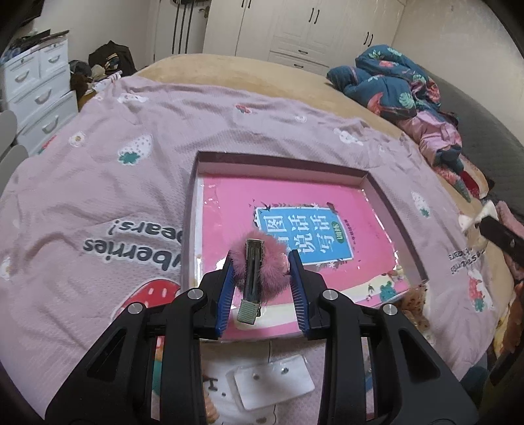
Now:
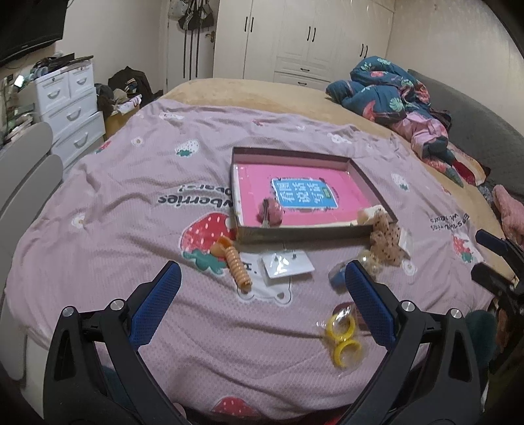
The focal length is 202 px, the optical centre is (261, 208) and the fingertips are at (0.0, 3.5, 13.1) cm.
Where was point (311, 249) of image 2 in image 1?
[314, 348]
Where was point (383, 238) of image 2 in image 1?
[412, 318]
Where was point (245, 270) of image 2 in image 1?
[208, 394]
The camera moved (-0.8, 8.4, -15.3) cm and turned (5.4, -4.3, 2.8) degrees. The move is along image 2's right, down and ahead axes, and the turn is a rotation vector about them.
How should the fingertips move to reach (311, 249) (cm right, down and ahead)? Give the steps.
Match in image 1: (314, 348)
Lens distortion: too large to triangulate
Depth ~ 29.6 cm
Right of the camera ~ 7.6 cm
Down from the camera ~ 6.2 cm
From the fingertips = (right, down, depth) - fingertips = (7.6, 6.2, 29.6) - (0.0, 3.5, 13.1) = (7.6, 2.7, 16.5) cm
Between the fingers? no
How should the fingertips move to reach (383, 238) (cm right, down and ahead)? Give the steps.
Match in image 1: (412, 318)
Lens distortion: too large to triangulate
Depth ~ 26.7 cm
Right of the camera ~ 18.7 cm
Down from the camera ~ 4.5 cm
From the fingertips = (right, down, depth) - fingertips = (18.7, 4.5, 26.7) - (0.0, 3.5, 13.1) = (18.7, 1.0, 13.6) cm
Between the fingers? no
